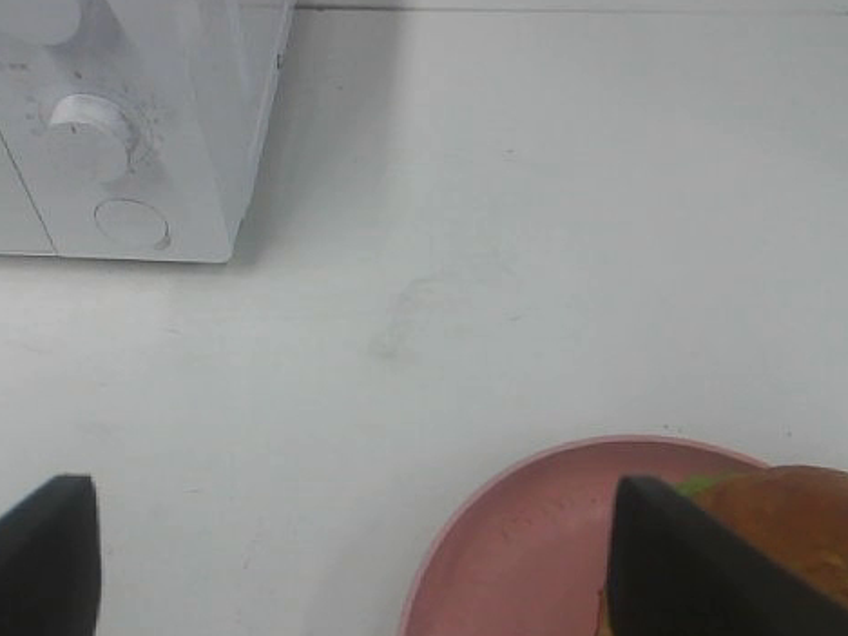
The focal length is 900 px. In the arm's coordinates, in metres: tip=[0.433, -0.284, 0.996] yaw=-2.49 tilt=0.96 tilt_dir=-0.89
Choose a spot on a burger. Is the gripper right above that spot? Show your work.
Burger: pixel (847, 528)
Going straight down, the gripper lands: below the picture
Offset right in the picture ≈ 0.148 m
Offset up in the picture ≈ 0.057 m
Picture right, in the arm's axes = (cos(yaw), sin(yaw)) = (cos(-2.49), sin(-2.49)) = (-0.795, -0.606)
Picture up, in the arm's axes = (-sin(yaw), cos(yaw)) = (0.606, -0.795)
Move = offset right * picture right + offset up * picture up = 0.148 * (-0.795, -0.606) + 0.057 * (0.606, -0.795) = (-0.083, -0.135) m
New position = tip + move = (0.433, -0.284) + (-0.083, -0.135) = (0.350, -0.419) m
Distance to move = sqrt((-0.083)^2 + (-0.135)^2) = 0.158 m
Lined up (within 0.02 m)? 0.158 >= 0.02, so no
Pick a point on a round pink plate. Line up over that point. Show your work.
Round pink plate: pixel (502, 611)
Going straight down, the gripper lands: below the picture
Offset right in the picture ≈ 0.054 m
Offset up in the picture ≈ 0.059 m
Picture right, in the arm's axes = (cos(yaw), sin(yaw)) = (cos(-2.49), sin(-2.49)) = (-0.795, -0.606)
Picture up, in the arm's axes = (-sin(yaw), cos(yaw)) = (0.606, -0.795)
Move = offset right * picture right + offset up * picture up = 0.054 * (-0.795, -0.606) + 0.059 * (0.606, -0.795) = (-0.007, -0.080) m
New position = tip + move = (0.433, -0.284) + (-0.007, -0.080) = (0.426, -0.364) m
Distance to move = sqrt((-0.007)^2 + (-0.080)^2) = 0.080 m
Lined up before the move (within 0.02 m)? 0.080 >= 0.02, so no
